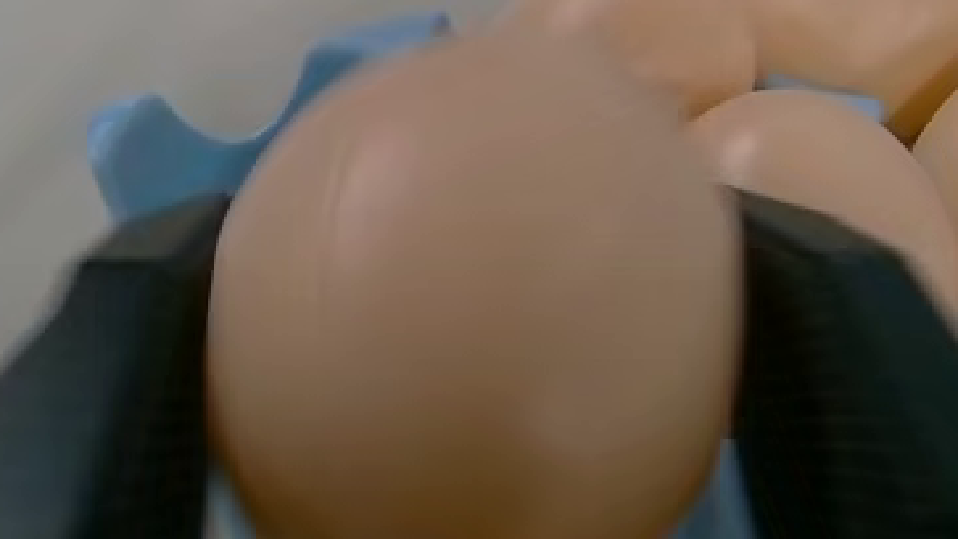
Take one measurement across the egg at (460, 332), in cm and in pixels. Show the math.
Real size ~ 3.9 cm
Endpoints: (209, 332), (737, 332)
Size in the image = 737 - 209 = 528 px
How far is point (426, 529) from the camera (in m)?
0.07
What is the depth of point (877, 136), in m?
0.14
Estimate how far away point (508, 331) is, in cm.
6.9
